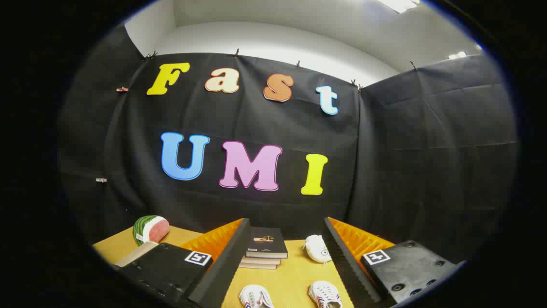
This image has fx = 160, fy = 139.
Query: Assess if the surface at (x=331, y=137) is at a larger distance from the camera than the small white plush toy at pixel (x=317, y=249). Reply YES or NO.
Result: YES
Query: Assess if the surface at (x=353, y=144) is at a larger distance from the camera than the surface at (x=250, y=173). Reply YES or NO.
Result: YES
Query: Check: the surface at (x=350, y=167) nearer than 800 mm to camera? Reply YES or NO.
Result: NO
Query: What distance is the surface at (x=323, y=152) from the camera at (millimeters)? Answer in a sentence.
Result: I'd say 1067 mm.
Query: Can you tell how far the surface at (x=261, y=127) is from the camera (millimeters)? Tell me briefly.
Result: Roughly 971 mm.
